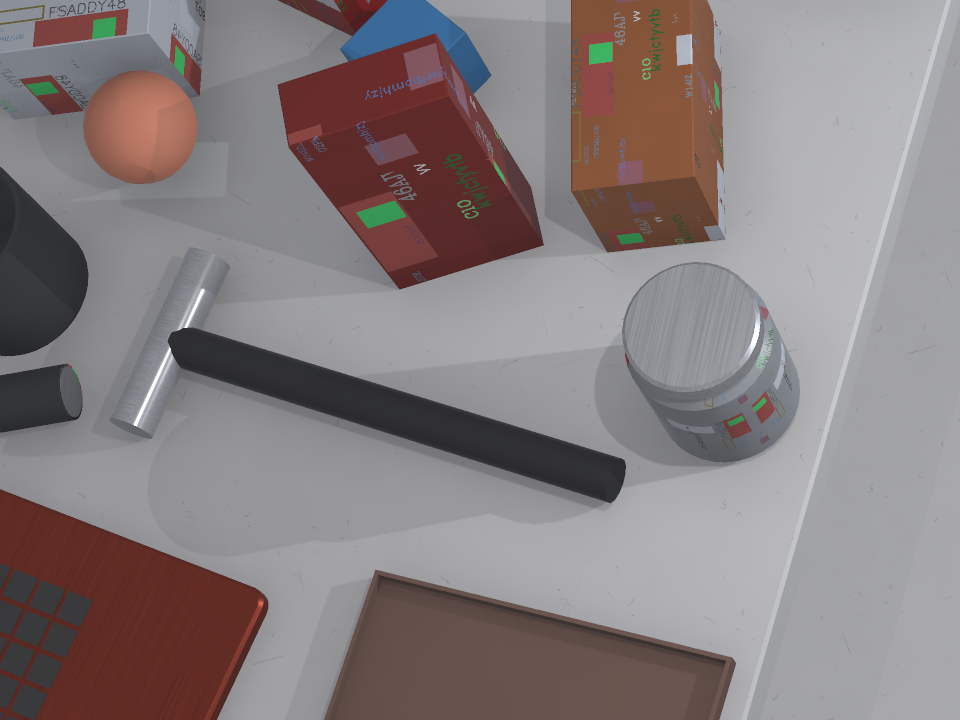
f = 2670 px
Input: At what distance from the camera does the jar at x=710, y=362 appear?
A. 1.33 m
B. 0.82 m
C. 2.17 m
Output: A
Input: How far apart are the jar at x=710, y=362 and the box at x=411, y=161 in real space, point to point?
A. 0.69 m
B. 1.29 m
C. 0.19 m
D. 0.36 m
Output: C
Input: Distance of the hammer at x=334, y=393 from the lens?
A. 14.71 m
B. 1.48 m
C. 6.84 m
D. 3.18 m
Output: B
